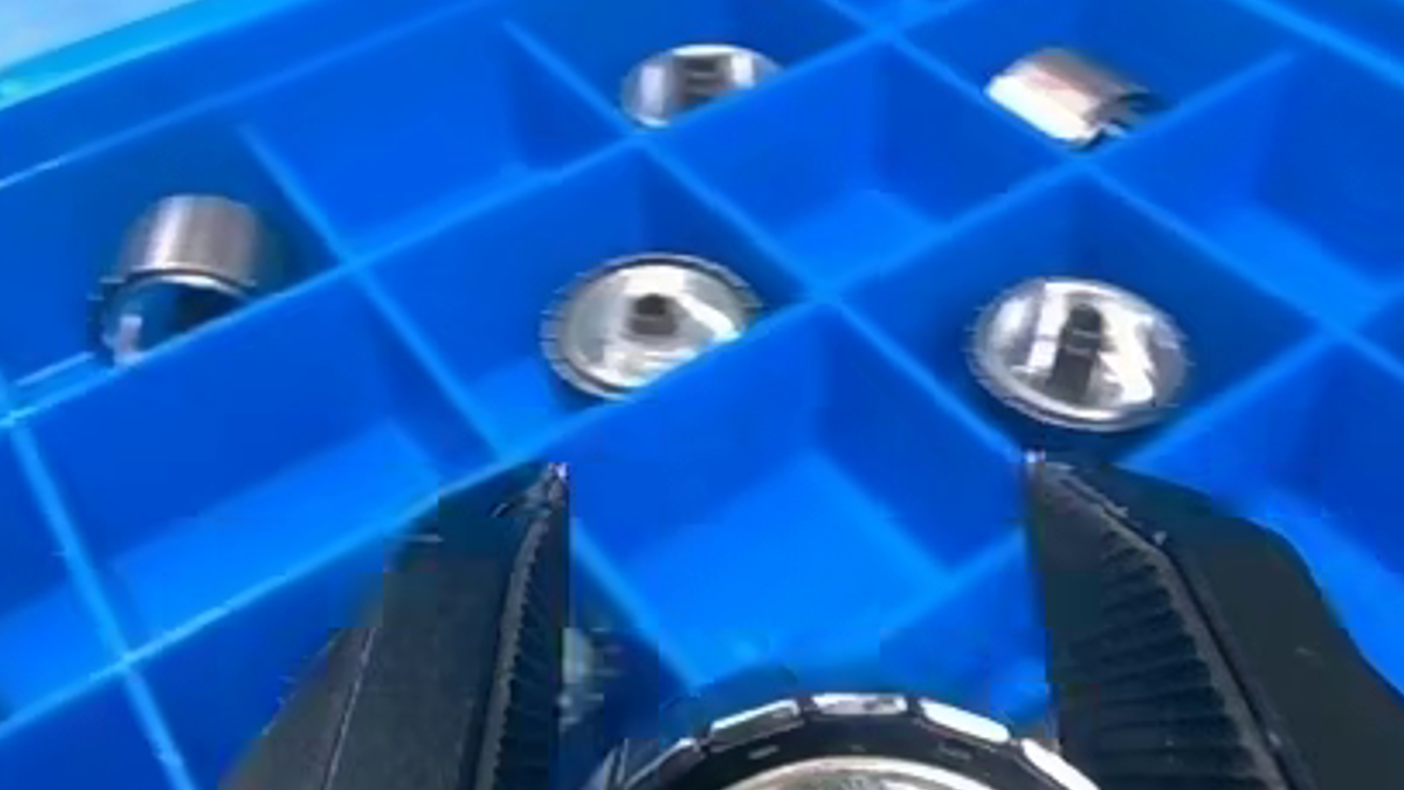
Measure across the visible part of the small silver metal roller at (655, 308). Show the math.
Actual size ≈ 3.3 cm
Opposite edges: (549, 362), (728, 273)
Apparent size = √((728 − 549)² + (362 − 273)²) = 200 px
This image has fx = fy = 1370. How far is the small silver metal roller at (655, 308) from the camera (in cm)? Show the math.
Depth = focal length × actual size ÷ apparent size = 1370 × 3.3 ÷ 200 = 22.6 cm
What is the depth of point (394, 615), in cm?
7.6
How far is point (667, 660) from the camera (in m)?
0.15
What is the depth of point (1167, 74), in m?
0.27
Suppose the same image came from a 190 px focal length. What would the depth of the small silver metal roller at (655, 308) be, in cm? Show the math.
Depth = focal length × actual size ÷ apparent size = 190 × 3.3 ÷ 200 = 3.1 cm
